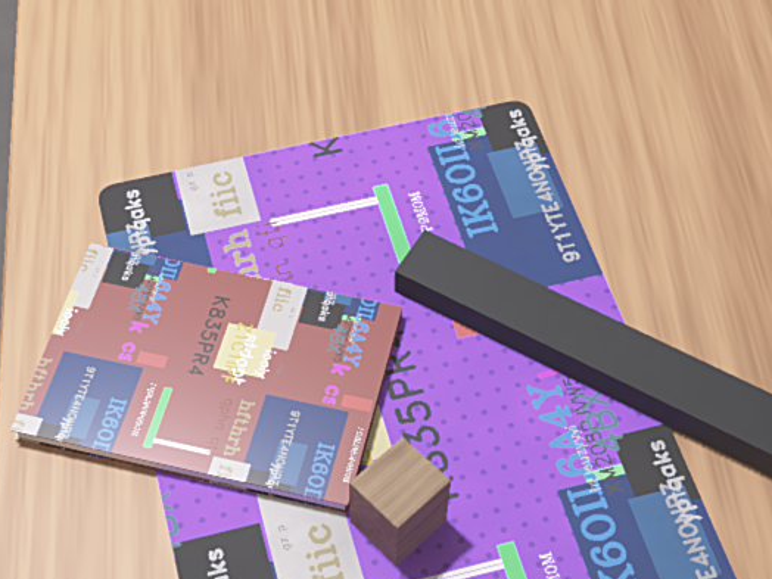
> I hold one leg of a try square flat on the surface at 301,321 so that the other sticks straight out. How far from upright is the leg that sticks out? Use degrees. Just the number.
0
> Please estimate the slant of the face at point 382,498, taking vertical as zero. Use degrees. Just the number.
89
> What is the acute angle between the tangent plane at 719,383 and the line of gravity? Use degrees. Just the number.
90
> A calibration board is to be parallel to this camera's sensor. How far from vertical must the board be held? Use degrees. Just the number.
56
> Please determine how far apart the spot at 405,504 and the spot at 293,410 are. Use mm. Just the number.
101
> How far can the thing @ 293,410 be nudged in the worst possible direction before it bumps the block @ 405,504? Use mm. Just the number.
4
